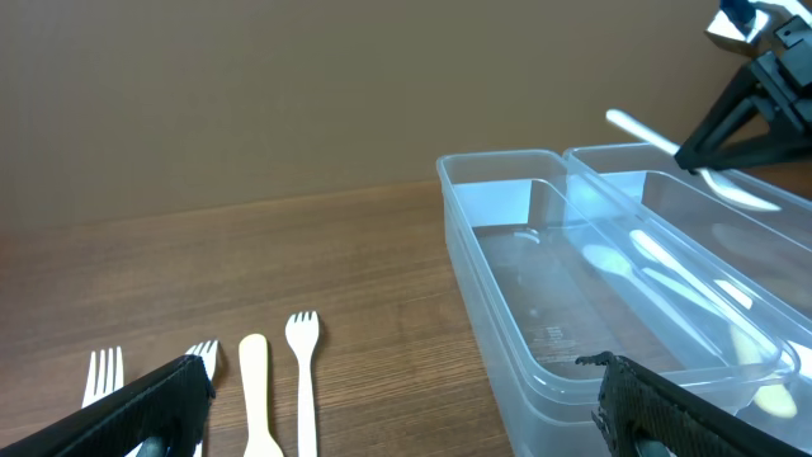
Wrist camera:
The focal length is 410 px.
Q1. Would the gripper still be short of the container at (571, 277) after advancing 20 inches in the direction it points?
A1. No.

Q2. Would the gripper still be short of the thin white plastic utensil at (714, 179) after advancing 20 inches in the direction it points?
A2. No.

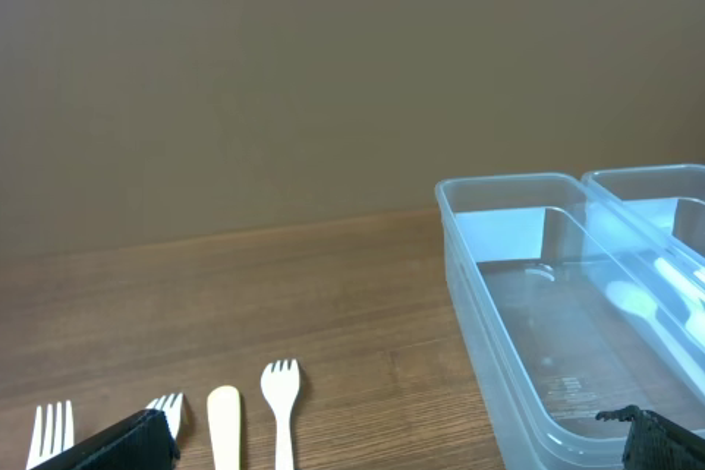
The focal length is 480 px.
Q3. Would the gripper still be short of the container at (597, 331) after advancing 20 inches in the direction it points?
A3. No.

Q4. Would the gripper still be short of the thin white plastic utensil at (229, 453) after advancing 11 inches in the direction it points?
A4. No.

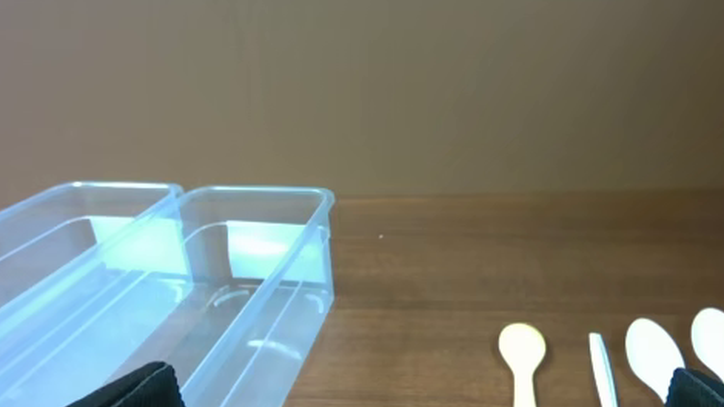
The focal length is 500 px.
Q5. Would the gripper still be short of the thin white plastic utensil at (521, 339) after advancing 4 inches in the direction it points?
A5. Yes.

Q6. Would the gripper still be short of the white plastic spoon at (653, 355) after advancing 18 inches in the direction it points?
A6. No.

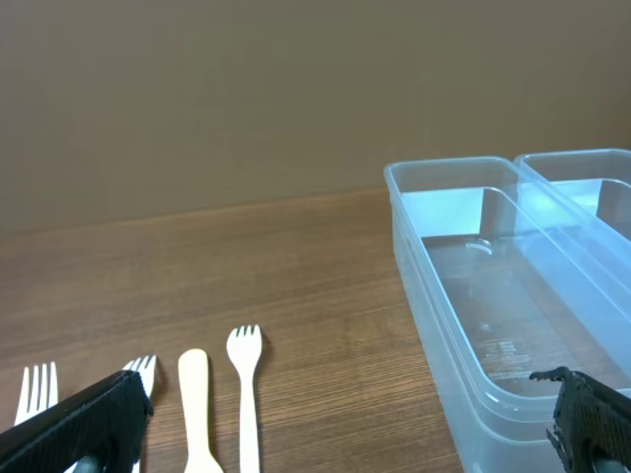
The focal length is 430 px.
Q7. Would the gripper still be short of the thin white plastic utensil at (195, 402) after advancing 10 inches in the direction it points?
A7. No.

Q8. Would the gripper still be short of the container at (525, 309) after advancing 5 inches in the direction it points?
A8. Yes.

